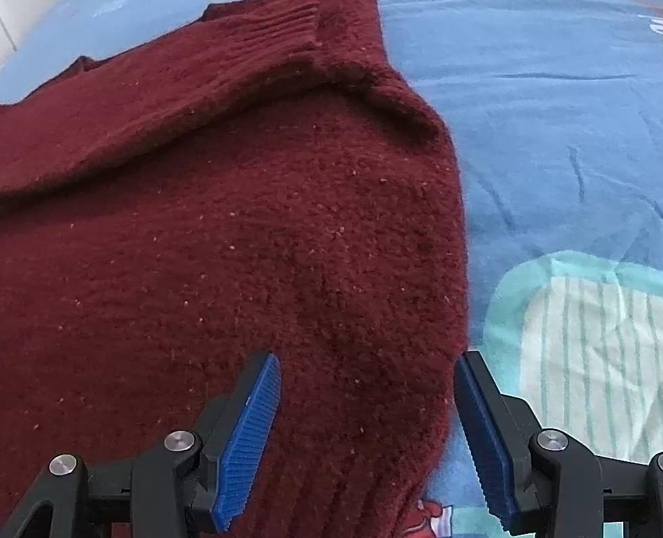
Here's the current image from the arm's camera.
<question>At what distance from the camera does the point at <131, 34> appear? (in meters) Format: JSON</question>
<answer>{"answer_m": 0.431}</answer>
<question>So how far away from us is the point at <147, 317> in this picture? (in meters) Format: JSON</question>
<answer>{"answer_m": 0.180}</answer>
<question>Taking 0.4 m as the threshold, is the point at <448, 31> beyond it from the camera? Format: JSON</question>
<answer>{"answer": false}</answer>
